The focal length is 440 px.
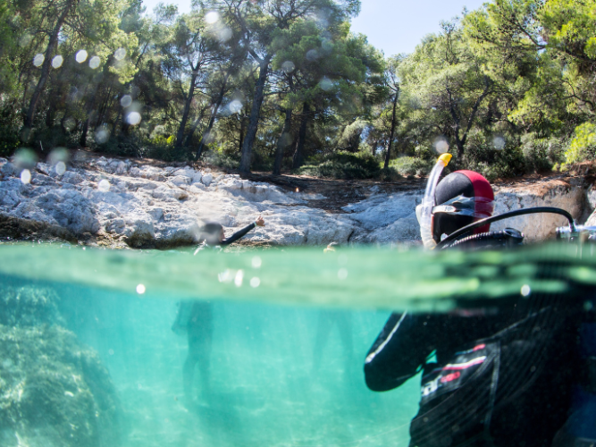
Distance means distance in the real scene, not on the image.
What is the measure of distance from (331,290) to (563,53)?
13.2 meters

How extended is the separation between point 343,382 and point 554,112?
14.6 metres

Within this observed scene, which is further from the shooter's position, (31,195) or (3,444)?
(31,195)

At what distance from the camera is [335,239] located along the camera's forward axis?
1172cm

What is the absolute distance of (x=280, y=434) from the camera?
6.70 feet

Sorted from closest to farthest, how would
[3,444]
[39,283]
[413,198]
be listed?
[3,444], [39,283], [413,198]

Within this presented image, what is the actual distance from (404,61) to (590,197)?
12.4 m

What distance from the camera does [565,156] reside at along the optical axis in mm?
13200

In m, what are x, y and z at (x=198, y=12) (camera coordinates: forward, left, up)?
(19.19, 4.26, 9.10)

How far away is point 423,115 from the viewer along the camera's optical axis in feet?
64.8

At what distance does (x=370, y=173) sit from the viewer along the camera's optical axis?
19.3 metres

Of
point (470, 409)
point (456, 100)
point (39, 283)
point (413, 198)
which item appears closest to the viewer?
point (470, 409)

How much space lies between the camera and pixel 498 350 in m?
1.49

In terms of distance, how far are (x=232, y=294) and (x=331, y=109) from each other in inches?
639

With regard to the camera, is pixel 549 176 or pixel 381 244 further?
pixel 549 176

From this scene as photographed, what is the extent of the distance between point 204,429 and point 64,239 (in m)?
9.51

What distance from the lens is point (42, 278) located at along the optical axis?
8.30 ft

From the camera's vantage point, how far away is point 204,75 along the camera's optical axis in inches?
887

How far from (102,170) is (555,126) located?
16.6 m

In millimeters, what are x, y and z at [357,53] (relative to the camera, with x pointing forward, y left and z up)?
(18430, -2514, 7103)

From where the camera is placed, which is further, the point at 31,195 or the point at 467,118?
the point at 467,118

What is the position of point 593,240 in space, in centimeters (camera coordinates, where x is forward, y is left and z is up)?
(183, -124, -7)

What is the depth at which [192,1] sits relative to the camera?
19.3m
